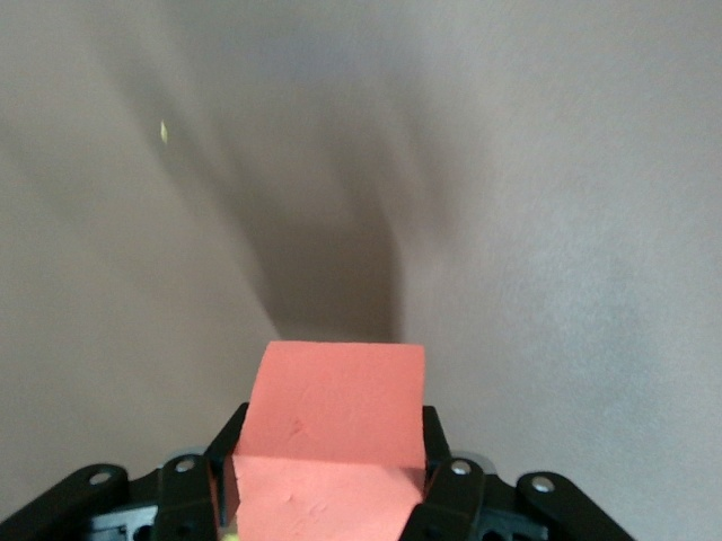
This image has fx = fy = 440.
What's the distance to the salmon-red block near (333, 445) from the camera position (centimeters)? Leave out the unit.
12.5
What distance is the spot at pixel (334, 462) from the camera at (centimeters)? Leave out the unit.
12.0
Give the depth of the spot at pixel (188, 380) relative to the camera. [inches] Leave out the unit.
10.5
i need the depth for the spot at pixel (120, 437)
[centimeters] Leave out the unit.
30.4
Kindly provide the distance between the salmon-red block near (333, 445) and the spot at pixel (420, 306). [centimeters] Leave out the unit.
10.2
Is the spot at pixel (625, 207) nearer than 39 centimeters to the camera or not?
Yep.
